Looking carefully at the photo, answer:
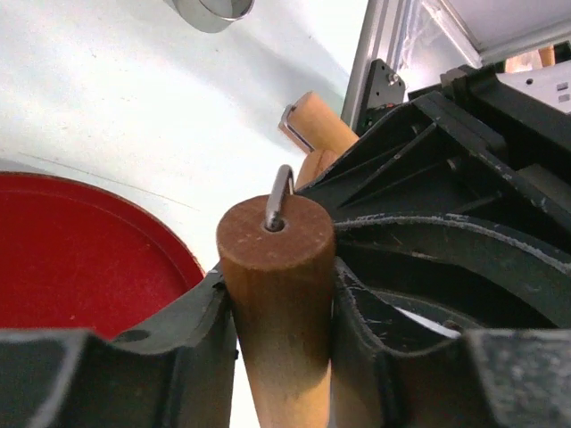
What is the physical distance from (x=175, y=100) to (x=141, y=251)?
135 mm

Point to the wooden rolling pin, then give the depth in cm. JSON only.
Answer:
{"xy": [274, 236], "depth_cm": 10.2}

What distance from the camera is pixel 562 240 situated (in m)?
0.087

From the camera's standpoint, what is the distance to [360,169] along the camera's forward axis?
16.1 centimetres

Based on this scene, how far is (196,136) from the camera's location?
35.2 centimetres

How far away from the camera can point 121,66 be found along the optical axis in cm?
31.2

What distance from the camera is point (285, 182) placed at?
0.113m

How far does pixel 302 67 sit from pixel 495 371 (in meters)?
0.442

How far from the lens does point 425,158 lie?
14.0 cm

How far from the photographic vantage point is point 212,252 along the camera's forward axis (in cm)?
35.9

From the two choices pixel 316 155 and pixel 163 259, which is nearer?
pixel 316 155

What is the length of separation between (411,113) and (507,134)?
0.038m

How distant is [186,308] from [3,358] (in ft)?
0.190

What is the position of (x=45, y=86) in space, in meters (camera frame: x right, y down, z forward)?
(-0.174, -0.093, 0.277)

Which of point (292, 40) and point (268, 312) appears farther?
point (292, 40)

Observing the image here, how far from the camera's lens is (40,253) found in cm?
27.0

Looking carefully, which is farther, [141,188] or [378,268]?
[141,188]

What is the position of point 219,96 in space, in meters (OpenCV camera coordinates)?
(-0.064, -0.112, 0.368)
